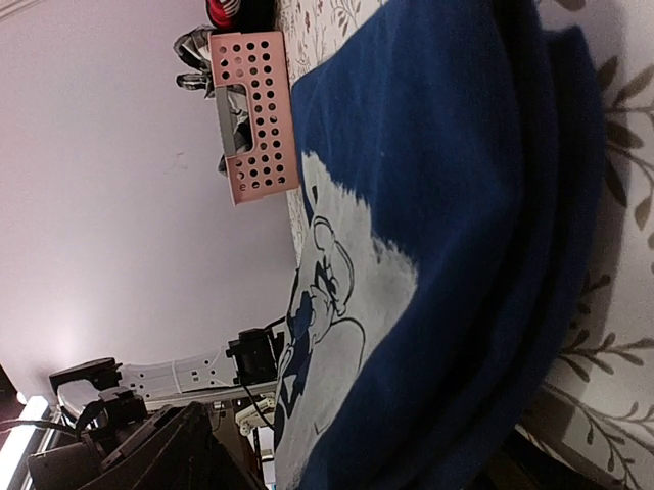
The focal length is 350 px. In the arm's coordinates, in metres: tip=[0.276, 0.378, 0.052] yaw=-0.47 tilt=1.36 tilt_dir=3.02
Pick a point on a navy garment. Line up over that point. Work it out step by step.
Navy garment: at (451, 127)
Going straight down, the gripper lands at: (471, 379)
Offset right in the image ≈ -0.022 m
Offset up in the image ≈ 0.075 m
Image right, in the arm's axes = (cos(yaw), sin(yaw)) = (cos(-0.47), sin(-0.47)) = (0.892, -0.453)
Image up, in the arm's axes = (-sin(yaw), cos(yaw)) = (0.453, 0.892)
Move = offset right × image right + offset up × image up = -0.022 × (0.892, -0.453) + 0.075 × (0.453, 0.892) = (0.014, 0.077) m
Target = tip + move = (0.276, 0.378) + (0.014, 0.077) = (0.290, 0.455) m
Length of the move = √(0.014² + 0.077²) = 0.078 m
Already lined up (within 0.02 m)? 0.078 ≥ 0.02, so no
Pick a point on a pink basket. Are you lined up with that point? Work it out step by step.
Pink basket: at (250, 60)
Going straight down, the gripper lands at: (471, 379)
Offset right in the image ≈ -0.369 m
Offset up in the image ≈ 0.008 m
Image right, in the arm's axes = (cos(yaw), sin(yaw)) = (cos(-0.47), sin(-0.47)) = (0.892, -0.453)
Image up, in the arm's axes = (-sin(yaw), cos(yaw)) = (0.453, 0.892)
Move = offset right × image right + offset up × image up = -0.369 × (0.892, -0.453) + 0.008 × (0.453, 0.892) = (-0.326, 0.174) m
Target = tip + move = (0.276, 0.378) + (-0.326, 0.174) = (-0.050, 0.552) m
Length of the move = √((-0.326)² + 0.174²) = 0.370 m
Lined up (within 0.02 m)? 0.370 ≥ 0.02, so no
